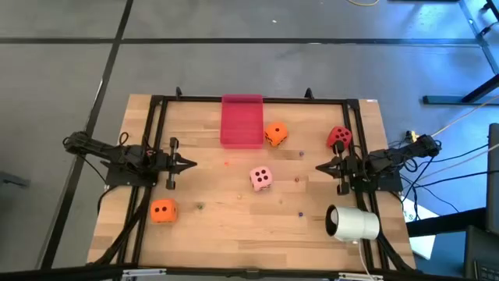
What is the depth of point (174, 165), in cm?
88.0
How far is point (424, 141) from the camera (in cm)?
89.1
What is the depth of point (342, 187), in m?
0.819
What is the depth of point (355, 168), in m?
0.785
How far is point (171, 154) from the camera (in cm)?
87.4
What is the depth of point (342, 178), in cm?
84.5
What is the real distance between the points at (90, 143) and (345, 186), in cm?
89.2
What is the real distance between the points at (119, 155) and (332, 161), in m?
0.740
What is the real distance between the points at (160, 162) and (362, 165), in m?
0.672
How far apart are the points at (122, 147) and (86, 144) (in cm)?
12.5
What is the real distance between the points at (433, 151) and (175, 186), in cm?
95.8
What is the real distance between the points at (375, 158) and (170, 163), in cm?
68.1
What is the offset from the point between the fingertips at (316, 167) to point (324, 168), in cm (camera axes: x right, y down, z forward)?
2.6, 0.4, -1.3
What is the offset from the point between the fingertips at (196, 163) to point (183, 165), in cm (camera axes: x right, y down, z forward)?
-4.3, 0.7, -1.8
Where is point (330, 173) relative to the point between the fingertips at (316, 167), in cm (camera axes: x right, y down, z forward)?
5.3, 2.2, 0.3
